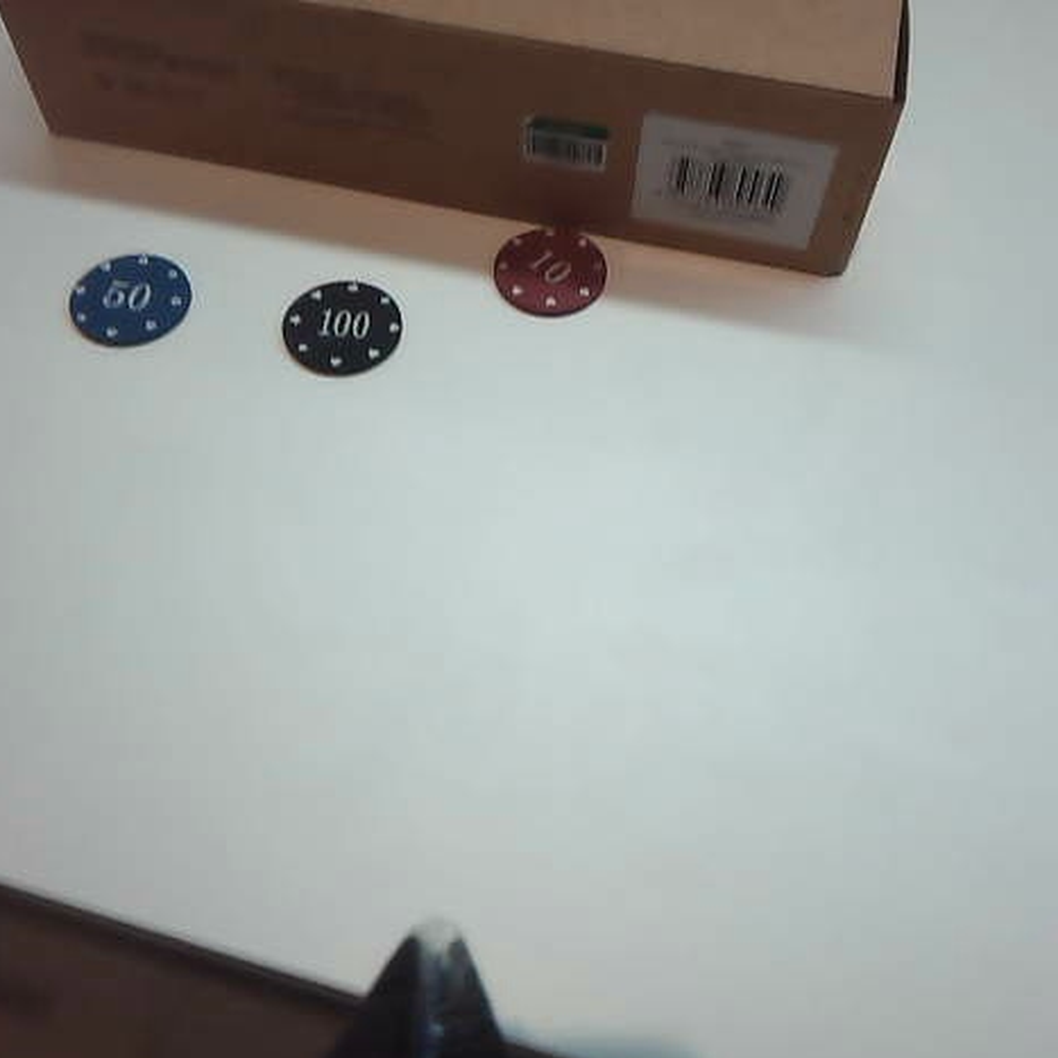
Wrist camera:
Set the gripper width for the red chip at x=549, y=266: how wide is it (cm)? 3.8
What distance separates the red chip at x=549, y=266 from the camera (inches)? 13.8
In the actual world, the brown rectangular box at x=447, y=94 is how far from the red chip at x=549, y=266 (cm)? 6.2
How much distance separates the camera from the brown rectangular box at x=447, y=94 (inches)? 12.8
